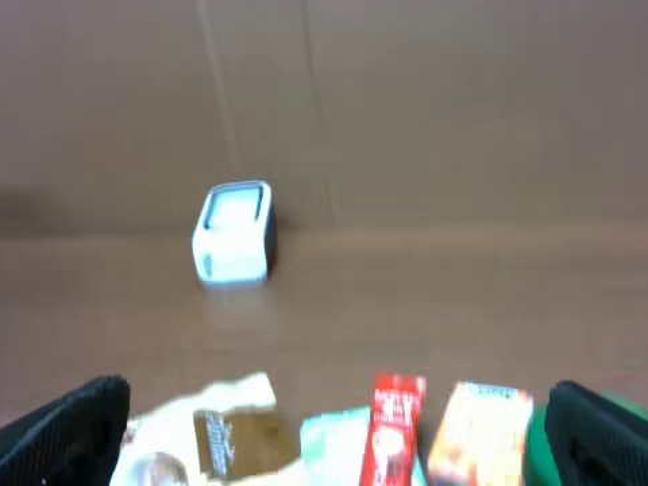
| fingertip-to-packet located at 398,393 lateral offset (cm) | right: 3.9 |
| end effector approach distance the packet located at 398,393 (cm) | 14.9 |
